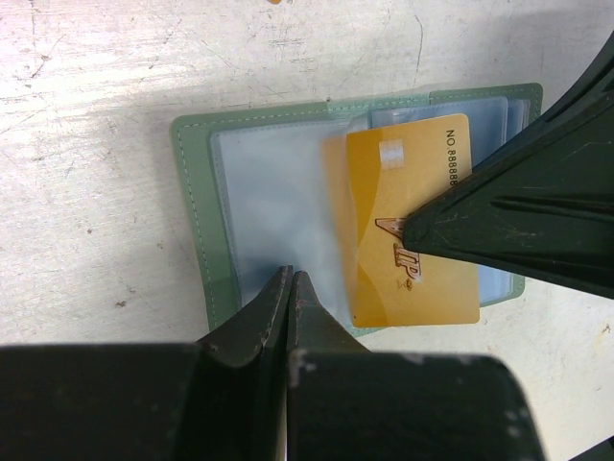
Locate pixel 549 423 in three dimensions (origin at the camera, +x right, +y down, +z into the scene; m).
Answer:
(0.168, 0.129, 0.256)

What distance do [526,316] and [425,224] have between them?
0.126 metres

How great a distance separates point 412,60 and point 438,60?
1.3 centimetres

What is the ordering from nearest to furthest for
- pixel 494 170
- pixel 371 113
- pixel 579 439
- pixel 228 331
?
pixel 228 331
pixel 494 170
pixel 371 113
pixel 579 439

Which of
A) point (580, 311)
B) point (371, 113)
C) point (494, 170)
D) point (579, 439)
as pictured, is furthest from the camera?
point (579, 439)

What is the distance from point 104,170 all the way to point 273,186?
58 millimetres

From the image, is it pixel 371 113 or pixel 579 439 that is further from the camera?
pixel 579 439

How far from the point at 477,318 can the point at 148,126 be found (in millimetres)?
142

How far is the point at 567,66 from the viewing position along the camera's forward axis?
18.0cm

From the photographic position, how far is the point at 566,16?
17.2 cm

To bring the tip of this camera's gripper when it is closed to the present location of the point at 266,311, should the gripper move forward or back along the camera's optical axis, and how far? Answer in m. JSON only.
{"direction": "back", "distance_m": 0.051}

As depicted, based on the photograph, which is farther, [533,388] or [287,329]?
[533,388]

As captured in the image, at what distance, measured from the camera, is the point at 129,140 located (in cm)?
12.4

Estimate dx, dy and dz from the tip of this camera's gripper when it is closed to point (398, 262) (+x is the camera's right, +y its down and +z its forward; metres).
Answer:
(0.042, -0.006, 0.001)

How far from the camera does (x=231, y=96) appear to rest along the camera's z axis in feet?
0.430

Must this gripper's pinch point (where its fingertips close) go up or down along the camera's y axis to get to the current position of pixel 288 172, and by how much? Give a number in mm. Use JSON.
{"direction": "up", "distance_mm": 41}

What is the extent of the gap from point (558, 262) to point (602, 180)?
0.029 m

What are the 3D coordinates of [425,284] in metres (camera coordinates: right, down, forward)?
(0.048, 0.020, 0.150)

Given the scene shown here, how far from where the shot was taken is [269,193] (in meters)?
0.143

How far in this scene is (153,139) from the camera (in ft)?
0.413

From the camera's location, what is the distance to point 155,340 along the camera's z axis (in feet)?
0.473

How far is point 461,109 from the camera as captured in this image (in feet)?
0.496

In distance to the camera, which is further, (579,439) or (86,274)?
(579,439)

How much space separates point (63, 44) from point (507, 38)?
0.172 metres

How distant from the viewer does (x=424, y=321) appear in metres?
0.153

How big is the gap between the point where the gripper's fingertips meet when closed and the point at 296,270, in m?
0.005

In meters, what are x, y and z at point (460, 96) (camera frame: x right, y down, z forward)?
(0.067, -0.060, 0.162)
